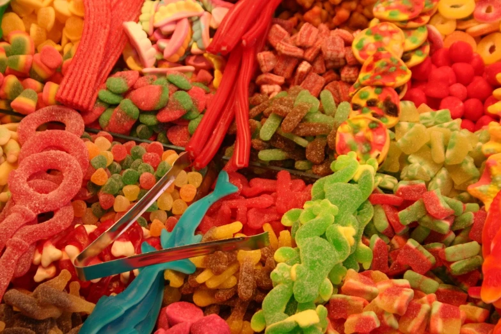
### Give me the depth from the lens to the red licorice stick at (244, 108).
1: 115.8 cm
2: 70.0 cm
2

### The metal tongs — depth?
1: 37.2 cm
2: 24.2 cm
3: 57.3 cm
3

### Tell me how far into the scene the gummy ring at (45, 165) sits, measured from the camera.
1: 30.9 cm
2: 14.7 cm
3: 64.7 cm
3

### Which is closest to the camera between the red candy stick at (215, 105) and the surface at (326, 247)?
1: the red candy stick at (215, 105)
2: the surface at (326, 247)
2

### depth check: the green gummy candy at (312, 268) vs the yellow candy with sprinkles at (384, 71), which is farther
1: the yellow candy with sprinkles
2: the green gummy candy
1

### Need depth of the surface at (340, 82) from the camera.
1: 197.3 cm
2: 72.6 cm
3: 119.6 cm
2

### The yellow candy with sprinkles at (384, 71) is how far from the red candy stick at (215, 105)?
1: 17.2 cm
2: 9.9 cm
1

